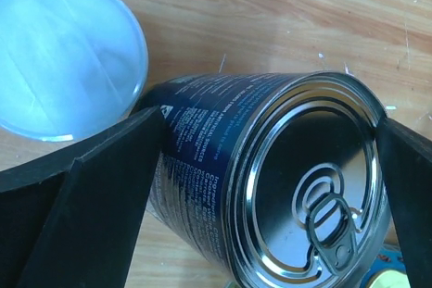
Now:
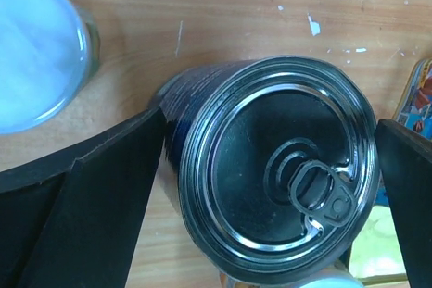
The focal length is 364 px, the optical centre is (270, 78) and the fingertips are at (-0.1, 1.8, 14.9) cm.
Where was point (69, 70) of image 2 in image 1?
[125, 89]
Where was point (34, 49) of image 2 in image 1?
[96, 63]
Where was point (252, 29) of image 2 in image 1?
[291, 71]
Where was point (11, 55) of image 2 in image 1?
[74, 66]
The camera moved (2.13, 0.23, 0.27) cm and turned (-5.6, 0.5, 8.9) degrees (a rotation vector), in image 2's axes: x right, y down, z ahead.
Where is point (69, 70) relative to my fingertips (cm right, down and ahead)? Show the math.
In image 1: (125, 89)
Lens distortion: small
Without the rotation = (125, 89) rotated by (5.6, -0.5, -8.9) degrees = (122, 76)
Disparity in x = 122 - 69 = 53 px
Pixels from centre = 122 - 270 = -148 px
Depth = (focal length * move right - pixels from centre * move ahead) / disparity = (364 * 2.13 - (-148) * 0.27) / 53 = (775.32 - (-39.96)) / 53 = 815.28 / 53 = 15.4 cm
Right of the camera = (x - centre x) * depth / focal length = (69 - 270) * 15.4 / 364 = -8.5 cm
Down from the camera = (y - centre y) * depth / focal length = (70 - 78) * 15.4 / 364 = -0.3 cm
Offset = (right, down, depth) - fingertips = (-8.5, -0.3, 15.4) - (-0.1, 1.8, 14.9) = (-8.4, -2.1, 0.5) cm
Would closing now pinch that exact spot? no
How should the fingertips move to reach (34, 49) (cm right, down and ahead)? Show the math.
In image 1: (96, 63)
Lens distortion: small
Without the rotation = (96, 63) rotated by (5.6, -0.5, -8.9) degrees = (88, 55)
Disparity in x = 88 - 34 = 54 px
Pixels from centre = 88 - 270 = -182 px
Depth = (focal length * move right - pixels from centre * move ahead) / disparity = (364 * 2.13 - (-182) * 0.27) / 54 = (775.32 - (-49.14)) / 54 = 824.46 / 54 = 15.3 cm
Right of the camera ≈ -10.1 cm
Down from the camera ≈ -1.2 cm
Offset = (right, down, depth) - fingertips = (-10.1, -1.2, 15.3) - (-0.1, 1.8, 14.9) = (-10.0, -3.0, 0.4) cm
Would closing now pinch that exact spot? no
